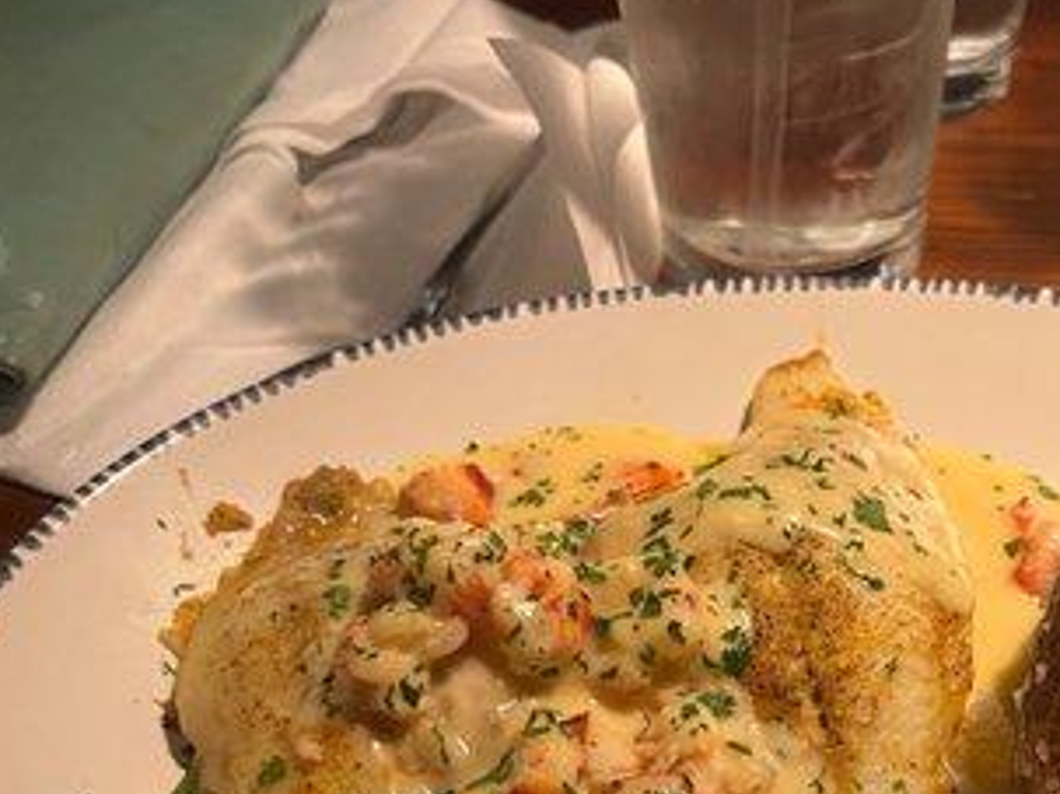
Camera-to-stuffed flounder fillet seen at 599,711 range?
A: 1.004 metres
B: 3.706 metres
C: 1.929 metres
D: 0.523 metres
-> D
